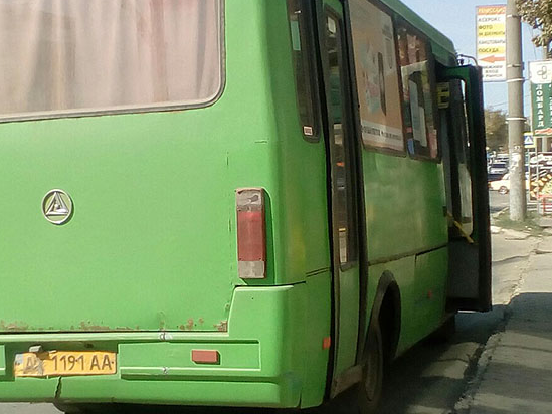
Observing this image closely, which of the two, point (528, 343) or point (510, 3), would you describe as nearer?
point (528, 343)

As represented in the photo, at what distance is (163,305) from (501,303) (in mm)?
9298

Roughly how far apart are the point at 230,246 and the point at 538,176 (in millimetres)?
39086

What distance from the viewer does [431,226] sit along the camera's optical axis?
9152 mm

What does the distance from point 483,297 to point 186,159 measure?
584 centimetres

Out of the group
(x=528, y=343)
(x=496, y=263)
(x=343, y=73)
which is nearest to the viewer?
(x=343, y=73)

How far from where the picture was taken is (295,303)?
5327 millimetres

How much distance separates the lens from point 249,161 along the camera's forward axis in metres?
5.27

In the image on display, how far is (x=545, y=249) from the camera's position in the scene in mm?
23465

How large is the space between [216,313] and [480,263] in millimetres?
5615

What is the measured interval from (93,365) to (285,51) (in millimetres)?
1903

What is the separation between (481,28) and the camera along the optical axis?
88.0 feet

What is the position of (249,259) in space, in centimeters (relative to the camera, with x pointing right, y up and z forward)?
(-13, -26, 527)

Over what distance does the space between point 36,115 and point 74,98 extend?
0.23m

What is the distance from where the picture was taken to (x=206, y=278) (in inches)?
211

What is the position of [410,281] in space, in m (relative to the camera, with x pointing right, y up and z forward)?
(1.02, -0.57, 8.19)

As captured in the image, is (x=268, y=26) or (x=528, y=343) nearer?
(x=268, y=26)

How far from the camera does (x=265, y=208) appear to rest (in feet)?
17.2

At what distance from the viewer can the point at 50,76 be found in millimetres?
5660

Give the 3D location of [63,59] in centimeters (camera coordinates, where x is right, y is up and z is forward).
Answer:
(-113, 79, 565)

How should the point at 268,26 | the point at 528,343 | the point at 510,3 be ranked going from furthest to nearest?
1. the point at 510,3
2. the point at 528,343
3. the point at 268,26

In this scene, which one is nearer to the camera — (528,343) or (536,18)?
(528,343)

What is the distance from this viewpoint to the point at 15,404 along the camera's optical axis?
27.9ft
